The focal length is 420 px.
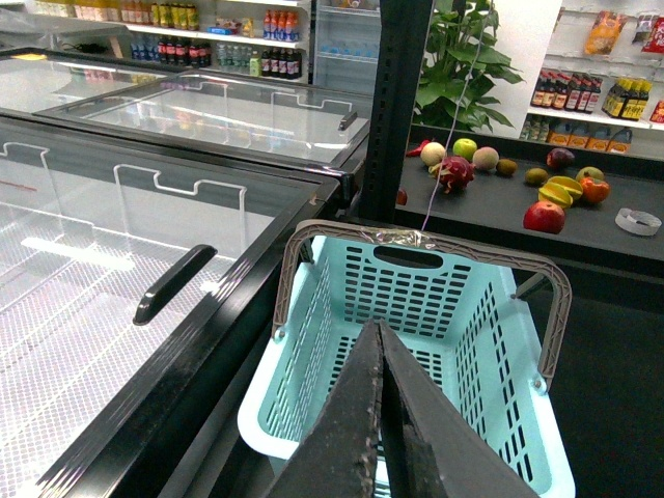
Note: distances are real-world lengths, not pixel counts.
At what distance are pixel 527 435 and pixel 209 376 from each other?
343 millimetres

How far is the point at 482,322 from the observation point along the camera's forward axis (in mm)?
619

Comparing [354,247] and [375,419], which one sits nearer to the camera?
[375,419]

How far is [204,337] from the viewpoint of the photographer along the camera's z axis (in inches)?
19.26

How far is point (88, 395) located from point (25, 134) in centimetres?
84.3

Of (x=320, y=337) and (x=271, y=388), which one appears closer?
(x=271, y=388)

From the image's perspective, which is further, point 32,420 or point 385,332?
point 32,420

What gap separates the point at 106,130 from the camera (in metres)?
1.02

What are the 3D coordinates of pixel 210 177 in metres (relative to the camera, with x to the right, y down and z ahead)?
(-0.273, -0.172, 0.927)

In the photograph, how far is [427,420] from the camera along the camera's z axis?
0.07 m

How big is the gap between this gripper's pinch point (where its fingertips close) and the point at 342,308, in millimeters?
632

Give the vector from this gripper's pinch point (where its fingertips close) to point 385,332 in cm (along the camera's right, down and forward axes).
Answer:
(0.1, -0.2, -1.2)

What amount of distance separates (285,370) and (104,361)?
0.761 feet

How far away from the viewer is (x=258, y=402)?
1.246 ft

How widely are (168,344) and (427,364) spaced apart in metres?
0.42

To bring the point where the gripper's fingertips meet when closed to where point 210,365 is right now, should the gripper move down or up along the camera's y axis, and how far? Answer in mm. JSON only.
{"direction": "down", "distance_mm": 108}

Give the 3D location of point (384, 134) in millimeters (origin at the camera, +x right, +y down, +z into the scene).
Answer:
(107, -244, 842)

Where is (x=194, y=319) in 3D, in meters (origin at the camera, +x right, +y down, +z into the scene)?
(-0.171, 0.080, 0.514)

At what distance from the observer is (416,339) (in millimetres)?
727

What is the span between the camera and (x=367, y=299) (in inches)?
28.09

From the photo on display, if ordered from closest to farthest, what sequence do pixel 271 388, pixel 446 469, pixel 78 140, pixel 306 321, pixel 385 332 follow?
pixel 446 469 → pixel 385 332 → pixel 271 388 → pixel 306 321 → pixel 78 140

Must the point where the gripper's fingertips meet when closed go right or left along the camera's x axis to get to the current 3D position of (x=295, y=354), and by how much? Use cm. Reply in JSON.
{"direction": "left", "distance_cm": 5.4}

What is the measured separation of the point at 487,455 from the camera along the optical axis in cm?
6.2

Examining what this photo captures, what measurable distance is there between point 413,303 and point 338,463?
66.0cm

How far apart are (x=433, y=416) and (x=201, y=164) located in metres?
0.94

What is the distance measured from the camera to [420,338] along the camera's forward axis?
729mm

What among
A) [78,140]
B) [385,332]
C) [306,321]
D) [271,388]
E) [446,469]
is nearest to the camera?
[446,469]
